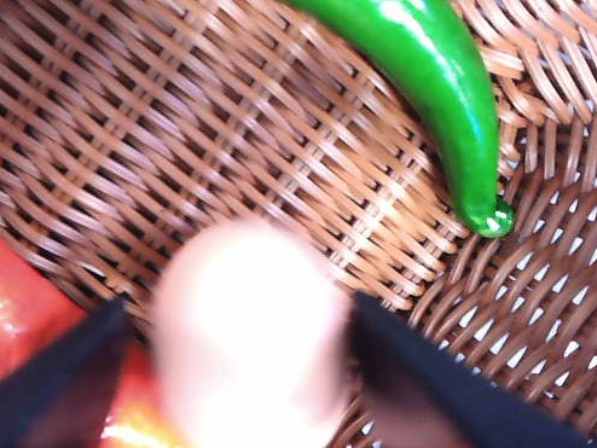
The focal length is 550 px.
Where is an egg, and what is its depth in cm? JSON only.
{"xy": [250, 312], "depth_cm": 10.5}
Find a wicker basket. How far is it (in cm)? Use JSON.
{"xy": [114, 102], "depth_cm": 13.8}
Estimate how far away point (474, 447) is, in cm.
6.9
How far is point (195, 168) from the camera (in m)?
0.141
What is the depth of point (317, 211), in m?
0.147
